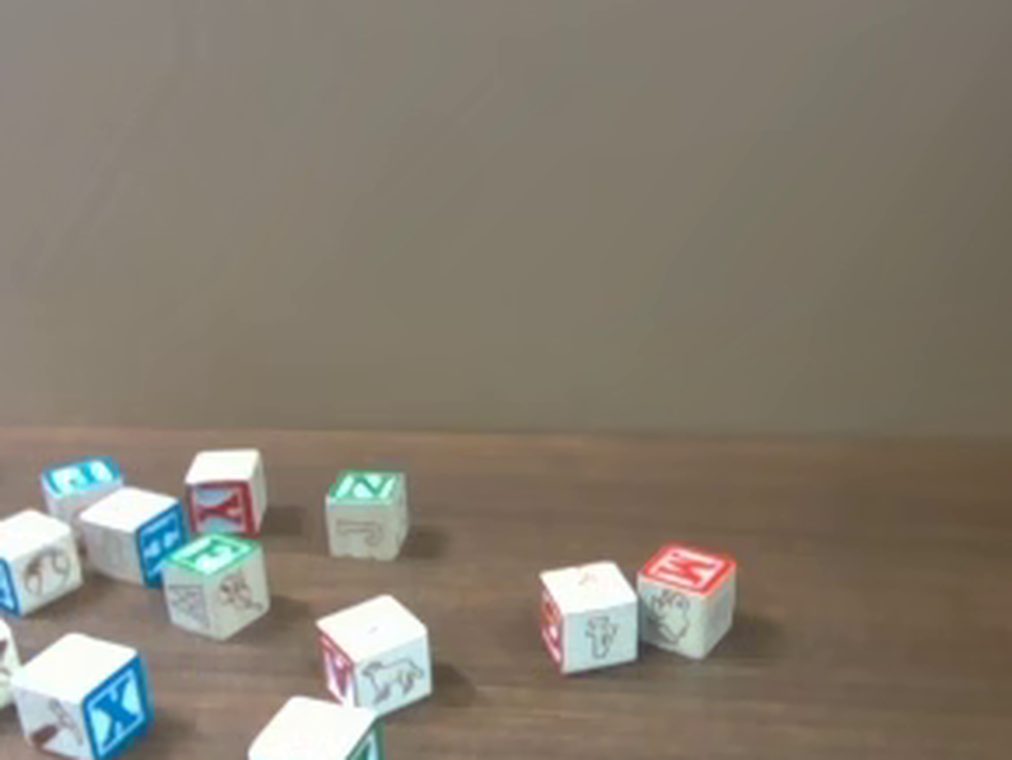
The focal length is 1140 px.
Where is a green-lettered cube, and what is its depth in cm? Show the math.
Location: (211, 572)
Endpoints: (206, 538), (226, 638)
Size in the image = √((226 - 206)² + (638 - 538)²) = 102 px
Physical size ≈ 4.0 cm
Distance from the camera = focal length · physical size / size in the image = 1140 · 4.0 / 102 = 44.7 cm
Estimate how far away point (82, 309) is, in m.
0.618
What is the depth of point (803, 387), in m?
0.622
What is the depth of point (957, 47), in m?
0.541
